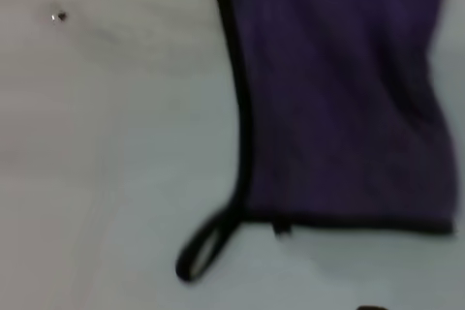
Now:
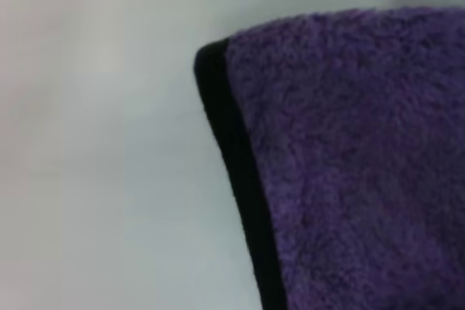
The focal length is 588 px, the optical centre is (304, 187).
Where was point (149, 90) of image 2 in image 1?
out of view
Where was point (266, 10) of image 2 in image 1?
out of view
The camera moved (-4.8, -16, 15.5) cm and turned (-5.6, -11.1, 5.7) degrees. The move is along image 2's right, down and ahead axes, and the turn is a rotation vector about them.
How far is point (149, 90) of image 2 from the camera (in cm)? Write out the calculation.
Match in image 1: out of view, so can't triangulate
Depth by eye ≈ 12.9 cm
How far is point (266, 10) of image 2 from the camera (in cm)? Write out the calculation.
Match in image 1: out of view, so can't triangulate
Depth by eye ≈ 12.0 cm
